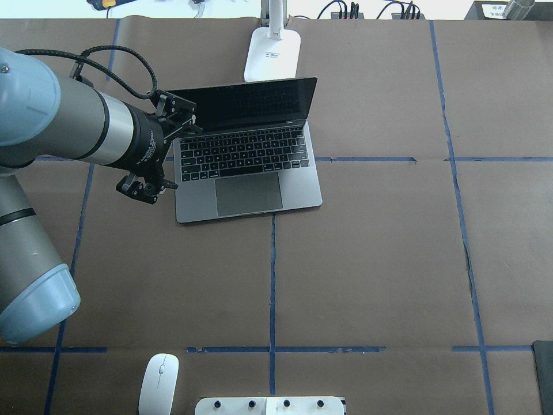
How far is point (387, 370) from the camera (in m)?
0.744
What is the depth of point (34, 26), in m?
1.028
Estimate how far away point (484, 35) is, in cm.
102.5
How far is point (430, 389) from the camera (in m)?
0.735
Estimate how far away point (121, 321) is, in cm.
77.0
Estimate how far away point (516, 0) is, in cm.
107.5
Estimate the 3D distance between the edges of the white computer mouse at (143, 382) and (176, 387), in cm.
5.8
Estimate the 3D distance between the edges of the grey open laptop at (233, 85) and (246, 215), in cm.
30.6
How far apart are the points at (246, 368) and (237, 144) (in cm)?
46.4
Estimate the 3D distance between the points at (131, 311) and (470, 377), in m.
0.649
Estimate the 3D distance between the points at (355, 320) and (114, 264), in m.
0.493
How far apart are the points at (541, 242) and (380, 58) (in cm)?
55.3
